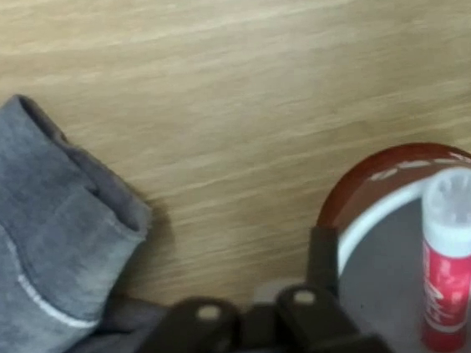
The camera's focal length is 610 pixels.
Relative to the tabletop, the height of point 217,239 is 0 millimeters.
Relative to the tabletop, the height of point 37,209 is 29 millimeters.
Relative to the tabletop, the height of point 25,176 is 23 millimeters.
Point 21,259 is 38 millimeters above the tabletop.
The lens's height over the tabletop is 254 millimeters.
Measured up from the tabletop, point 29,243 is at 35 millimeters.
